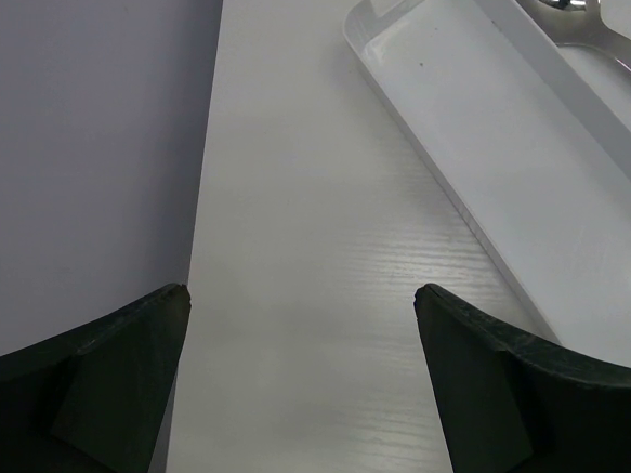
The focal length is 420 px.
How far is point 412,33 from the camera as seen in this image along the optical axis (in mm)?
262

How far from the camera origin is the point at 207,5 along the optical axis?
33.8cm

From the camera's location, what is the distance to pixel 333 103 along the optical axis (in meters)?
0.276

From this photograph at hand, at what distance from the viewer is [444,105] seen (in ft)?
0.815

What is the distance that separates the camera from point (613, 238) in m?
0.209

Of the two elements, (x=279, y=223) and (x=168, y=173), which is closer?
(x=279, y=223)

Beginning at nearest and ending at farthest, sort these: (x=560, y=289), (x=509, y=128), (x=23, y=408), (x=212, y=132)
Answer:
(x=23, y=408), (x=560, y=289), (x=509, y=128), (x=212, y=132)

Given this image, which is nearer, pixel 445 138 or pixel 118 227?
pixel 445 138

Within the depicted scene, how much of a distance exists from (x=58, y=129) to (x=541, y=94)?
272 millimetres

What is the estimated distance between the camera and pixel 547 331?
20.9cm

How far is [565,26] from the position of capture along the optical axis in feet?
0.738

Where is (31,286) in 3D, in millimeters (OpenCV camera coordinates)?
(-156, 27, 230)

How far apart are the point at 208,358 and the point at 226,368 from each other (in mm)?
15

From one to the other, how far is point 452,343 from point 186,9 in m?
0.337

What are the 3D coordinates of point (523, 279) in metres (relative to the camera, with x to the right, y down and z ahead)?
(0.108, 0.023, 0.219)

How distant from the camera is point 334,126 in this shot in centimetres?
27.3

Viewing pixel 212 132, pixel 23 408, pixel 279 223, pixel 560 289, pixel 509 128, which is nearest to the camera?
pixel 23 408

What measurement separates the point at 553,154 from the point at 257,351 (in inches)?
8.06

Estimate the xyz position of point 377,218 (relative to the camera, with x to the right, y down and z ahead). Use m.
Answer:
(0.037, -0.011, 0.253)

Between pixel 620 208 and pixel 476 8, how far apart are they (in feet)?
0.461

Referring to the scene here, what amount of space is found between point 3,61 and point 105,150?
7.1 cm

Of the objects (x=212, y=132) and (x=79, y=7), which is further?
(x=212, y=132)

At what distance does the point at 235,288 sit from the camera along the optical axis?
0.278 m
